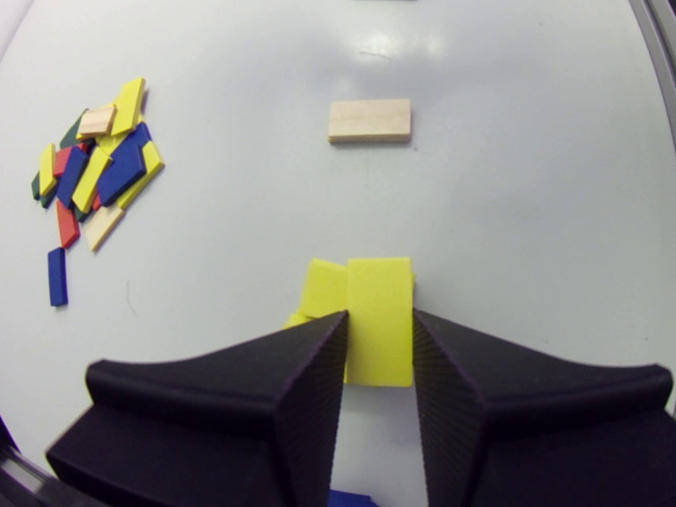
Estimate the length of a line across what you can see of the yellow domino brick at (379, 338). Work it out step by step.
Real size ≈ 5.0 cm
Edges: (379, 259), (379, 386)
Size in pixels = 386 - 259 = 127 px
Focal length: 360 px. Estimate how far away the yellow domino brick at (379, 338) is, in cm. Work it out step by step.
Depth = focal length * real size / size in pixels = 360 * 5.0 / 127 = 14.2 cm
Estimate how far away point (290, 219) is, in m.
0.172
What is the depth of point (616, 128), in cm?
15.8
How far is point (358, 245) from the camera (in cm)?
16.5
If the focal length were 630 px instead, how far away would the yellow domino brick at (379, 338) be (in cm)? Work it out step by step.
Depth = focal length * real size / size in pixels = 630 * 5.0 / 127 = 24.8 cm
